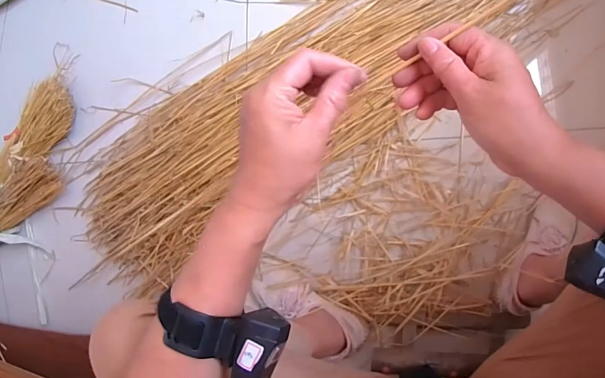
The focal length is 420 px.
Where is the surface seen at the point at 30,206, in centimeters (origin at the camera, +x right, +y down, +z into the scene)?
(-63.7, 5.7, 83.6)

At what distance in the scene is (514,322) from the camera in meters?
0.614

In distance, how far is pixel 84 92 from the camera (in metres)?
0.836

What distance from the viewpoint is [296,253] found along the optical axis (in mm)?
718

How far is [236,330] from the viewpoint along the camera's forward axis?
294mm

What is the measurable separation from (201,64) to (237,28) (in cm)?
9.7

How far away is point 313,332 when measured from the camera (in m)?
0.577

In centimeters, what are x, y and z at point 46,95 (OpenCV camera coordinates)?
(-56.8, -18.4, 78.3)

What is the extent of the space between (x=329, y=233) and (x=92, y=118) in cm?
56.0

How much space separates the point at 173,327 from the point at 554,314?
0.364 metres

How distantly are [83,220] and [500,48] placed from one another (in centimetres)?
86.3

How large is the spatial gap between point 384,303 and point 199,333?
1.455 feet

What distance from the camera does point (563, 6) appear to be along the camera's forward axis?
0.612 m

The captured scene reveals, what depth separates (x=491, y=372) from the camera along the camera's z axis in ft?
1.408

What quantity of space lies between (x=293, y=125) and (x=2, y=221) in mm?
922

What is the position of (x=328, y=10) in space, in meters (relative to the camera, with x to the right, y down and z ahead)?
(0.041, -0.317, 0.703)

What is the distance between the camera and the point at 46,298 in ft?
2.853

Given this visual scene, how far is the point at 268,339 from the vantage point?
0.945 ft
